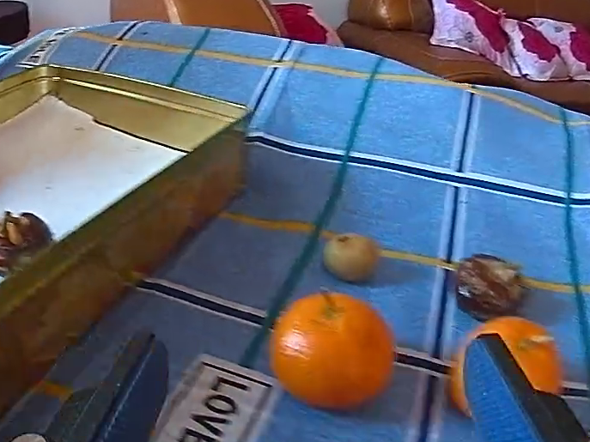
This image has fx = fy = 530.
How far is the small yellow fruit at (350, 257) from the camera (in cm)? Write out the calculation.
Real span ≈ 2.8 cm
Edge pixels: (323, 249), (376, 265)
Span in the image = √((376 - 323)² + (265 - 249)²) = 55 px
Distance from the camera = focal length × real span / span in the image = 530 × 2.8 / 55 = 27.0 cm
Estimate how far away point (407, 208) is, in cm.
32.7
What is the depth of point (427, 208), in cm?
32.7
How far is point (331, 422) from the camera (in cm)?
19.0
